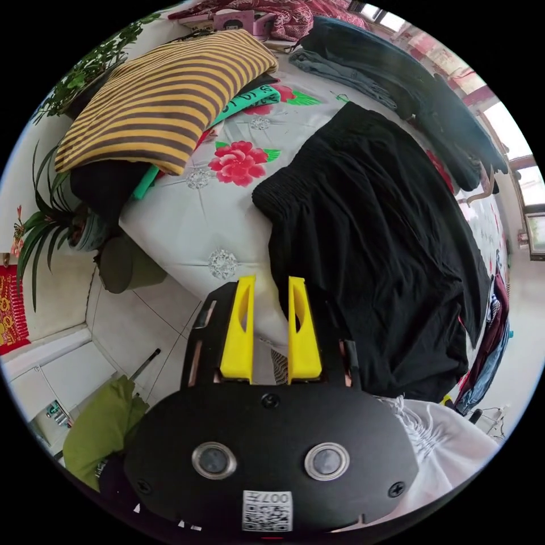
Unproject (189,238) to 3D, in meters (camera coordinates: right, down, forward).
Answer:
(-0.115, -0.053, 0.196)

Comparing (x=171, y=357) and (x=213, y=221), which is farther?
(x=171, y=357)

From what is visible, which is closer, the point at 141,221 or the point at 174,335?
the point at 141,221

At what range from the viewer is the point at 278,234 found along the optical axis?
0.194m

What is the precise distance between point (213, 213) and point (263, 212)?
6.9 centimetres

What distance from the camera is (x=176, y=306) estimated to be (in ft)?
3.637

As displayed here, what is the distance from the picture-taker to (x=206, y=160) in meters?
0.195

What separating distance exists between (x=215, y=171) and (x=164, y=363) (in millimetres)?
1477

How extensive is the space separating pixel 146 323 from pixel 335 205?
1.485 metres

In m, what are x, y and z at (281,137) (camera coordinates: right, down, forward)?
(0.013, -0.236, 0.209)

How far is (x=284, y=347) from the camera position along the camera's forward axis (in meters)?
0.221

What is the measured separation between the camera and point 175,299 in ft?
3.649

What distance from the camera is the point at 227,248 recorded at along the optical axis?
0.202 meters

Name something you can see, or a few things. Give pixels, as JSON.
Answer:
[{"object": "black long pants", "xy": [363, 227]}]

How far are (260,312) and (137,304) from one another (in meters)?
1.382

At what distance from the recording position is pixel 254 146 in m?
0.205

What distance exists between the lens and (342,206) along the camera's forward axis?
0.200m

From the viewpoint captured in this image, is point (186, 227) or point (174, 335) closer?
point (186, 227)
